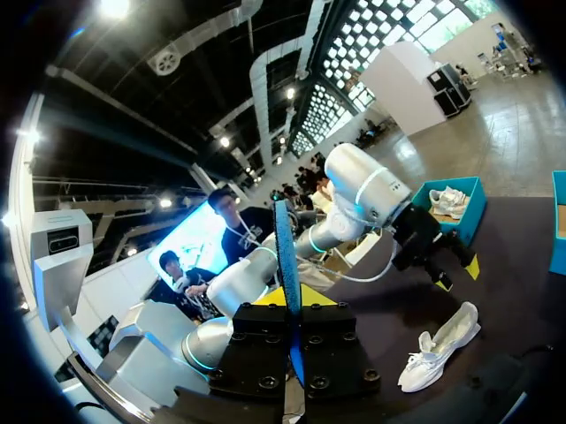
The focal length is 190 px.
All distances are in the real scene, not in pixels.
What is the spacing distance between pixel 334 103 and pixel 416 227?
26.083ft

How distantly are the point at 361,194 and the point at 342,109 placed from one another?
7.801 meters

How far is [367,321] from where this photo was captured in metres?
0.630

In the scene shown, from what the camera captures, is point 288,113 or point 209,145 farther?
point 288,113

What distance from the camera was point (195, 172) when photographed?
6.020 meters

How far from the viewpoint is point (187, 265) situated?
5.278ft

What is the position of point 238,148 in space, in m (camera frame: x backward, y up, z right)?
(-7.165, 2.861, -2.394)

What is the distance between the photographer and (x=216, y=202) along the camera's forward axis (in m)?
1.380

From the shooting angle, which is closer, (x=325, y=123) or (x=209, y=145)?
(x=209, y=145)

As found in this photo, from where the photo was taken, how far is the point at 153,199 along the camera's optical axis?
5190 millimetres

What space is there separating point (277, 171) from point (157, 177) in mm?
4801

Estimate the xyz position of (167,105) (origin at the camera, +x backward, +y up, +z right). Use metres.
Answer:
(-3.421, 2.989, -3.422)

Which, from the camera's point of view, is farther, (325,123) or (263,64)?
(325,123)

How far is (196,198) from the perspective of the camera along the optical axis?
22.213 feet

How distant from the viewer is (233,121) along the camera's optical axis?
5787mm

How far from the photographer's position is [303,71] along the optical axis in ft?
17.465

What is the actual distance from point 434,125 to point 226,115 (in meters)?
6.655
